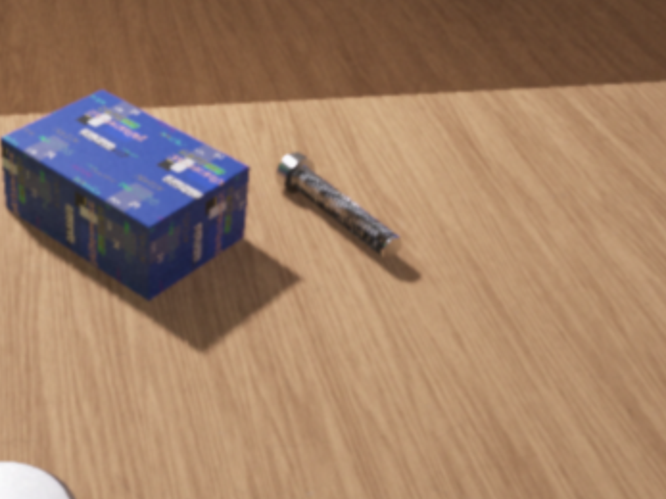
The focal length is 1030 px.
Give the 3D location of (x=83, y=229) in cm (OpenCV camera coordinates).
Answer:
(-17.2, -1.3, 70.4)

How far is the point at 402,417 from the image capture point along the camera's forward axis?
25.28 inches

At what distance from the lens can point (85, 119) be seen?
747 mm

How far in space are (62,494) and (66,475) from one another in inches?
6.49

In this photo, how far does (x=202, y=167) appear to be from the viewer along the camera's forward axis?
2.346 ft

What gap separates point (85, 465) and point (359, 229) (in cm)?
27.3

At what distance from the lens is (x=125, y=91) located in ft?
8.05

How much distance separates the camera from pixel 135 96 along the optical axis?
2436 millimetres

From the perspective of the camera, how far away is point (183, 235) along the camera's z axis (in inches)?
27.25

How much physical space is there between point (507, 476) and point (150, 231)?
0.26 meters

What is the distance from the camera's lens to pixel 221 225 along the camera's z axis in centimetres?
72.8

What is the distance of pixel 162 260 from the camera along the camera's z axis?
684mm

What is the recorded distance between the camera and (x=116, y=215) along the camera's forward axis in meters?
0.67

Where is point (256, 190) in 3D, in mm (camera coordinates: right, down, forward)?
(-60, -46, 812)

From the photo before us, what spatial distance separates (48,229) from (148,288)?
10.1cm

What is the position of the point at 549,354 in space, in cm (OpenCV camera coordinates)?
(14.1, 6.8, 70.4)
